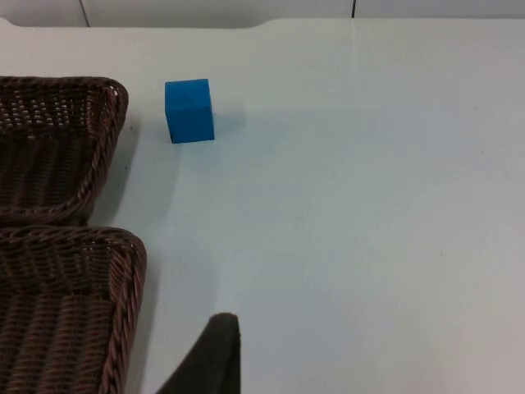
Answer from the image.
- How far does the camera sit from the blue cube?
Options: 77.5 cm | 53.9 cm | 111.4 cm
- 53.9 cm
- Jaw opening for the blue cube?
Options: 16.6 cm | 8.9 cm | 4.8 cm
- 4.8 cm
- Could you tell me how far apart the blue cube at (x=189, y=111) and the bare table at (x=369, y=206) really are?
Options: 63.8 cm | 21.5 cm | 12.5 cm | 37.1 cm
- 21.5 cm
